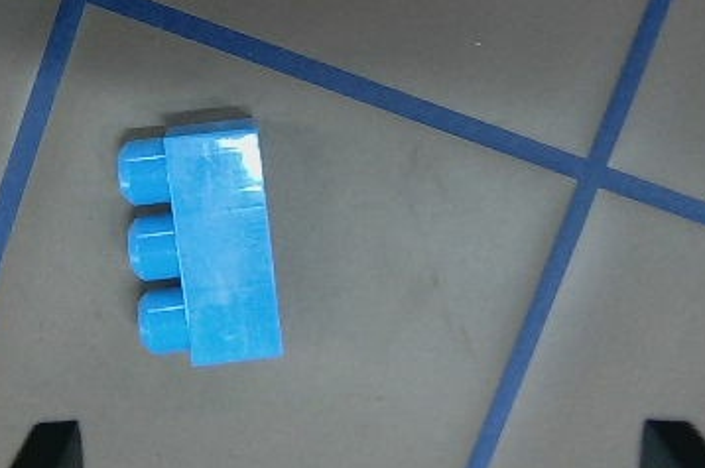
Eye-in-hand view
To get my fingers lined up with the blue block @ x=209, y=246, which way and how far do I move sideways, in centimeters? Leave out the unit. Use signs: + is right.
-4.9

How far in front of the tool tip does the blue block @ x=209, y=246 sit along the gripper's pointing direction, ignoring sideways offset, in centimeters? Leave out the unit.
20.4

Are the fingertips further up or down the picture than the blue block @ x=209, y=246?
down

